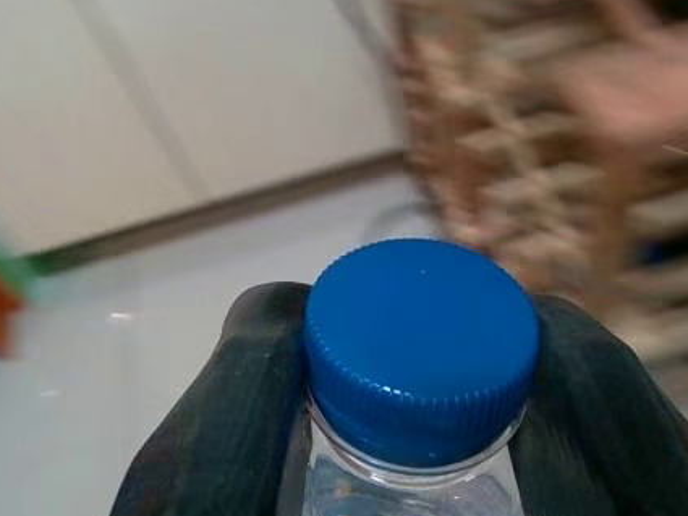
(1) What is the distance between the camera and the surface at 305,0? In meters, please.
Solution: 0.694 m.
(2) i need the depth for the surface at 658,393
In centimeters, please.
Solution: 6.8 cm.
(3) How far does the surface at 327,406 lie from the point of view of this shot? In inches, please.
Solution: 3.0 in.
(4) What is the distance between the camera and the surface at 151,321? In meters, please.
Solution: 0.899 m.
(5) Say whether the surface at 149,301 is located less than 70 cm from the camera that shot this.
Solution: No.
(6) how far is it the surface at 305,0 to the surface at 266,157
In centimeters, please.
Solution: 22.5 cm.
